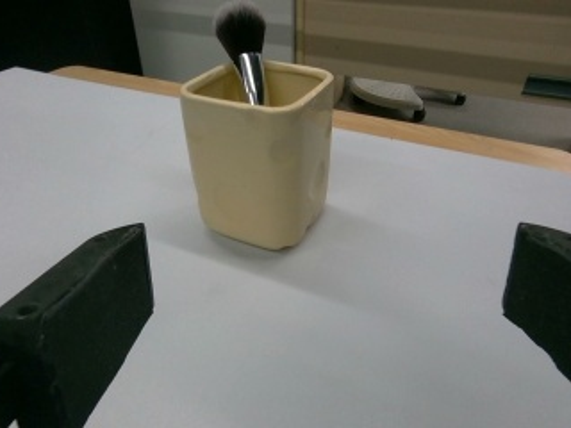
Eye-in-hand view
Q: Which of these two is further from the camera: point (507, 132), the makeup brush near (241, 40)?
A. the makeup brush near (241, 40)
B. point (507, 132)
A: B. point (507, 132)
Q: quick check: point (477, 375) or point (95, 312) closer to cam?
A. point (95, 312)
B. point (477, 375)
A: A. point (95, 312)
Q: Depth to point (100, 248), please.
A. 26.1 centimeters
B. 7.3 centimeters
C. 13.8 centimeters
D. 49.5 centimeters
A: B. 7.3 centimeters
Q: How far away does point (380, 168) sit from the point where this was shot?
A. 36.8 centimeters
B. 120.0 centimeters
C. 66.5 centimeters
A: A. 36.8 centimeters
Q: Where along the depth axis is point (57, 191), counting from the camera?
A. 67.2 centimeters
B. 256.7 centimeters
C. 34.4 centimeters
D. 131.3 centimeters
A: C. 34.4 centimeters
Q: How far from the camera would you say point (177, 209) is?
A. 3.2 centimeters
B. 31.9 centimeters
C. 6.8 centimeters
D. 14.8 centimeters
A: B. 31.9 centimeters
